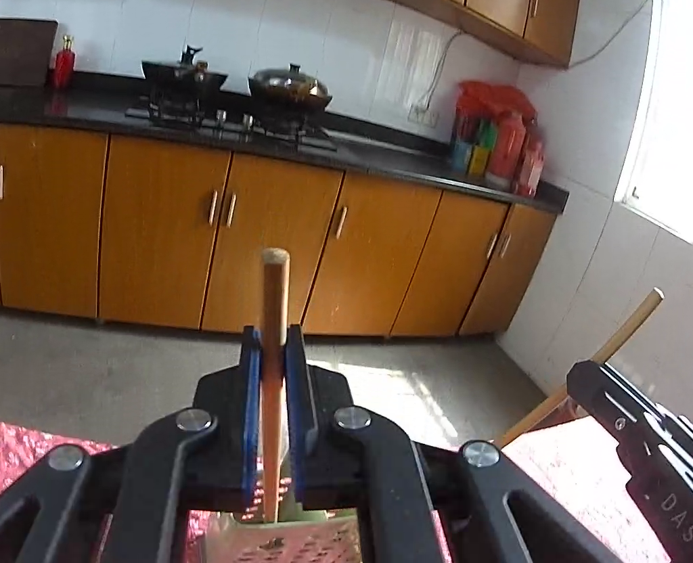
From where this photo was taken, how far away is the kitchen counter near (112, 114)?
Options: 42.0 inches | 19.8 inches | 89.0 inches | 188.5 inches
42.0 inches
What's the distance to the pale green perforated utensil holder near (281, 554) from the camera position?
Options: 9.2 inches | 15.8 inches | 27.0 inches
9.2 inches
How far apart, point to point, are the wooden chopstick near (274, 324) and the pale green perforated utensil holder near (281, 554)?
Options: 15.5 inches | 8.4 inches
8.4 inches
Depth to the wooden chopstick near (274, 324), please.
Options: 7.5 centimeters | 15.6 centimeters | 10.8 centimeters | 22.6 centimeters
10.8 centimeters
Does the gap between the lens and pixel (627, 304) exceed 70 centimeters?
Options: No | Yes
Yes
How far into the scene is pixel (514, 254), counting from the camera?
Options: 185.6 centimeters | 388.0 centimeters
185.6 centimeters
